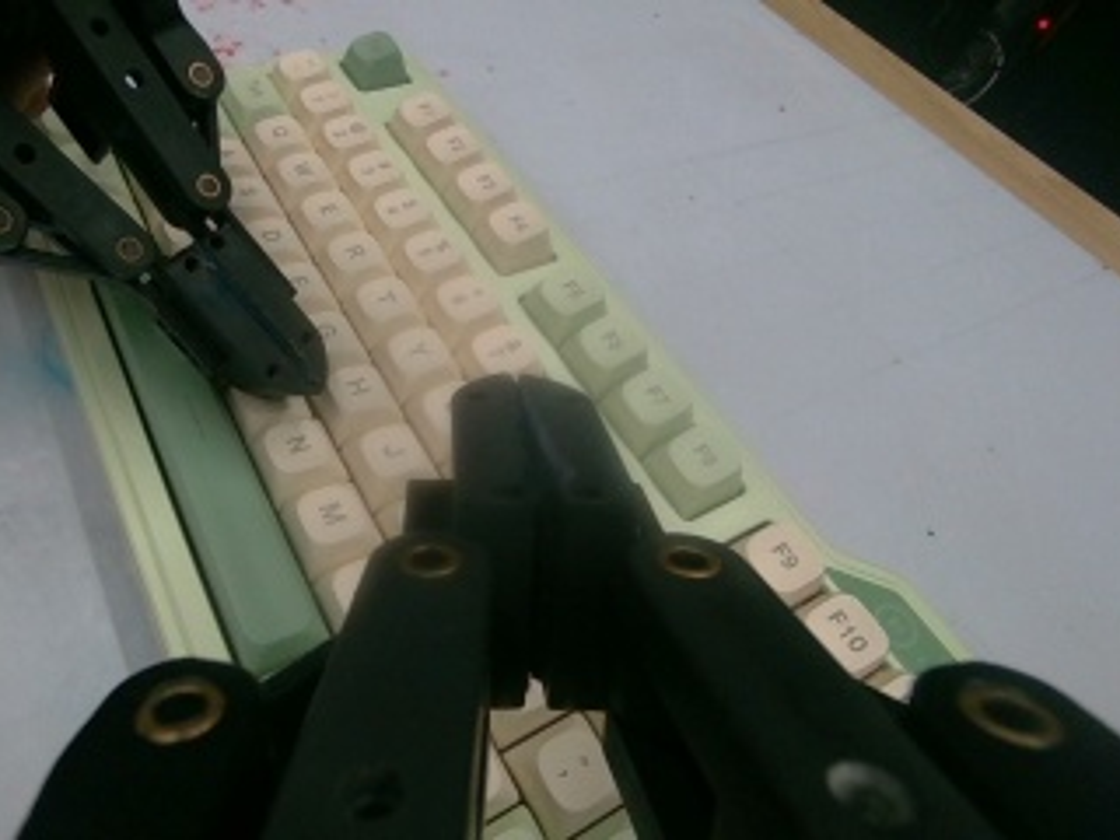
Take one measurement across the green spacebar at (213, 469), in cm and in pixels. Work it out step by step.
Real size ≈ 1.7 cm
Edges: (173, 487), (247, 455)
Size in the image = √((247 - 173)² + (487 - 455)²) = 81 px
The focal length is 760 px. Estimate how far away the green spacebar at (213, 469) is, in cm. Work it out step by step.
Distance from the camera = focal length × real size / size in the image = 760 × 1.7 / 81 = 16.0 cm
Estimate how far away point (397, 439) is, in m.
0.175
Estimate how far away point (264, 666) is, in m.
0.144
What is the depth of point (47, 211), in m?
0.139
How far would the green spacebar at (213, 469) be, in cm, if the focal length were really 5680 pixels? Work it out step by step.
Distance from the camera = focal length × real size / size in the image = 5680 × 1.7 / 81 = 119.2 cm
